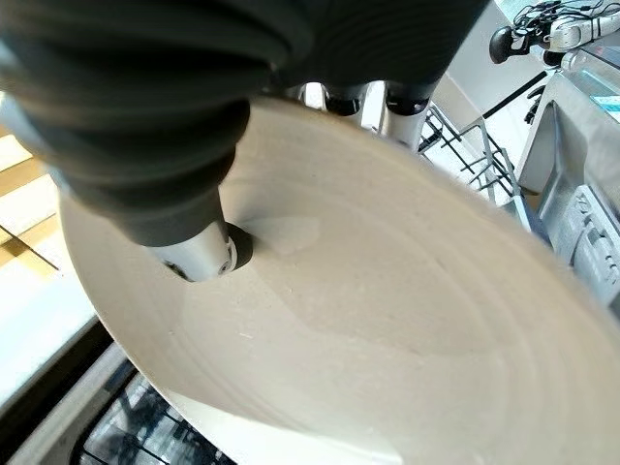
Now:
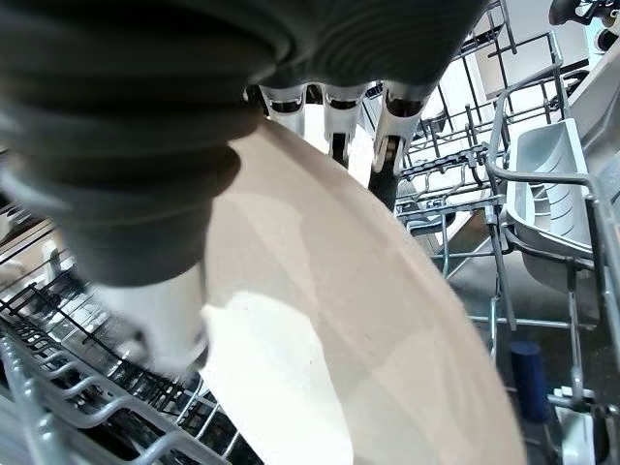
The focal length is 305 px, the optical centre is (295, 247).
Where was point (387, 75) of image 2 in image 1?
on the gripper
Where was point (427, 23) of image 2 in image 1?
on the gripper
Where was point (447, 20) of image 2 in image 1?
on the gripper
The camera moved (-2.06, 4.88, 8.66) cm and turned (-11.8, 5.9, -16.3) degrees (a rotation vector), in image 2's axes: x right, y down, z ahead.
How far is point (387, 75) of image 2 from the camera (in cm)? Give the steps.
Same point in image 1: it moves with the camera, so can't triangulate
Estimated depth ~ 7.6 cm
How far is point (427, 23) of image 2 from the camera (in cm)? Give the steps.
Same point in image 1: it moves with the camera, so can't triangulate
Estimated depth ~ 6.1 cm
